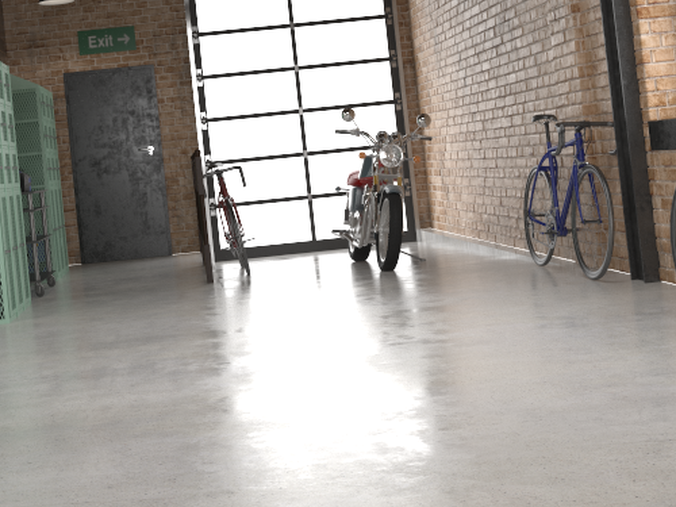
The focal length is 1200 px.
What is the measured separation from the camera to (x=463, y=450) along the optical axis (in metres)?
3.66

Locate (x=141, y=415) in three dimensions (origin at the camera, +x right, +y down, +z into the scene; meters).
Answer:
(-0.74, 0.61, 4.54)

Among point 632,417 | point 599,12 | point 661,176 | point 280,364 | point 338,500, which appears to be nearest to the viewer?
point 338,500

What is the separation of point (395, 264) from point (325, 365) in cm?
409

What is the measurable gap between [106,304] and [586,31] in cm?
379

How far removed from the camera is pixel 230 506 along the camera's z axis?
3.26 meters

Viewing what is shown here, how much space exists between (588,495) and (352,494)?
1.98 feet

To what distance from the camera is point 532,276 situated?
7950 mm

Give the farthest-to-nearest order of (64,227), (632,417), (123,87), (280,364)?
(123,87) > (64,227) > (280,364) > (632,417)

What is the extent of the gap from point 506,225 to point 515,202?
43 centimetres

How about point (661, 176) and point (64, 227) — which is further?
point (64, 227)

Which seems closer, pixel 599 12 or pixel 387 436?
pixel 387 436

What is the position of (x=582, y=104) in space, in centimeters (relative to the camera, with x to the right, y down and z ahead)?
(156, -96, 786)

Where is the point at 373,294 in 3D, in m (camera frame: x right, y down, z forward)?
(0.22, 0.25, 7.76)

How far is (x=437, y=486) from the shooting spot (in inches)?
130

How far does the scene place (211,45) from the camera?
1296 centimetres

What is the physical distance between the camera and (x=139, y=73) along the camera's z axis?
12.8 m

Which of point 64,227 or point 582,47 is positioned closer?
point 582,47

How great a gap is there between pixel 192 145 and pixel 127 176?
31.0 inches

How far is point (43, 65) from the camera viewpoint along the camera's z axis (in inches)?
501

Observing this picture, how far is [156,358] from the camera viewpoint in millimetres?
5876

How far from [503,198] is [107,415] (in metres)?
6.18

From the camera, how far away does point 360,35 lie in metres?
13.2
